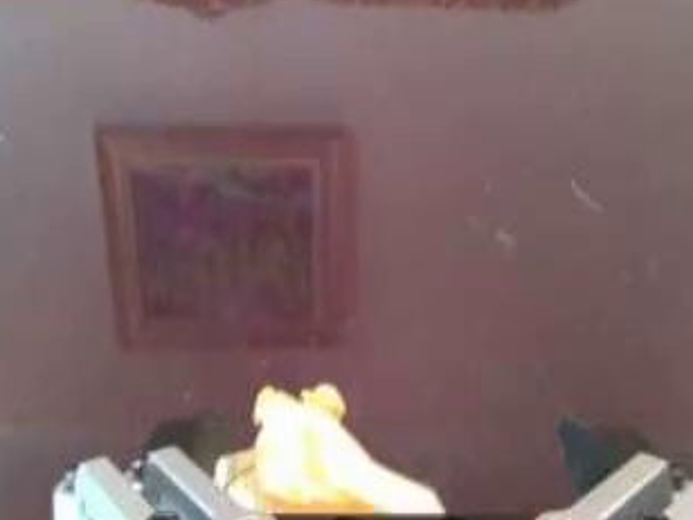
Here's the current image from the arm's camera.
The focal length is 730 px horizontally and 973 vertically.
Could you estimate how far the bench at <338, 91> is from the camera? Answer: approximately 45.1cm
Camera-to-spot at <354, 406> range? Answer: approximately 26.4cm
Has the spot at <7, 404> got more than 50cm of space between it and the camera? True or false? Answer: false
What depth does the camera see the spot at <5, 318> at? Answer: approximately 29.4cm
